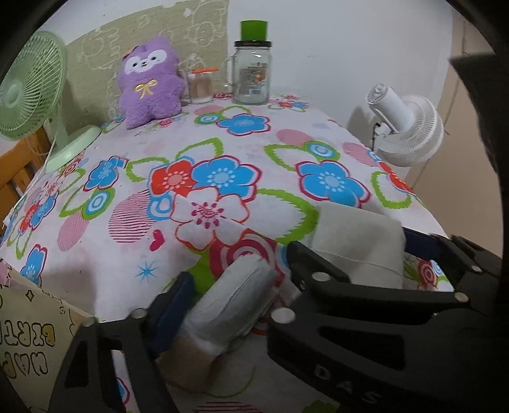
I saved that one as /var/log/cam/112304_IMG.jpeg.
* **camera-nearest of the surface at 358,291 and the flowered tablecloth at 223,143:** the surface at 358,291
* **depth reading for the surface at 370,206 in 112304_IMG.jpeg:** 17.5 centimeters
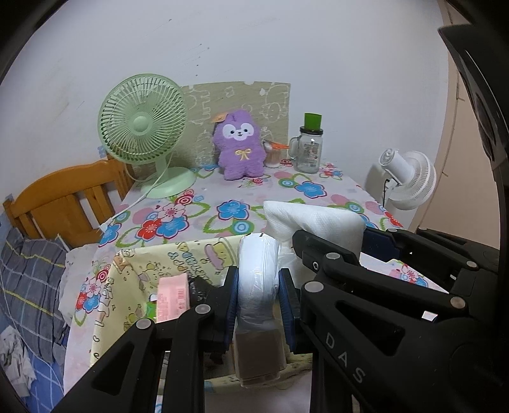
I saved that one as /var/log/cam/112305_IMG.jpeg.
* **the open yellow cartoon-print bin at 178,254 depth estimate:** 21.4 centimeters
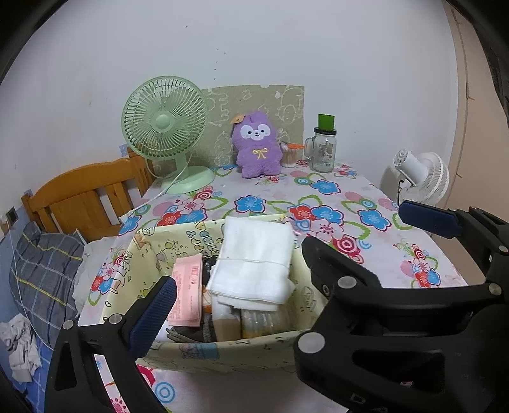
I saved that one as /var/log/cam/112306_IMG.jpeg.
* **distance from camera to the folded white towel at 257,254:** 18.5 centimeters
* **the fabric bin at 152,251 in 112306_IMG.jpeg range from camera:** 24.3 centimeters
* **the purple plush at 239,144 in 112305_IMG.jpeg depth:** 52.7 centimeters
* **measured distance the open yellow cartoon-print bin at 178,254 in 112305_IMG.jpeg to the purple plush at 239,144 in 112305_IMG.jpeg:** 40.8 centimeters
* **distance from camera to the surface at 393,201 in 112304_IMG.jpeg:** 18.3 centimeters
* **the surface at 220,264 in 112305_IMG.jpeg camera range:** 23.4 centimeters
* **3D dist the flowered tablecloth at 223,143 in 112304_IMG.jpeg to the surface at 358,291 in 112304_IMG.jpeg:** 23.5 centimeters
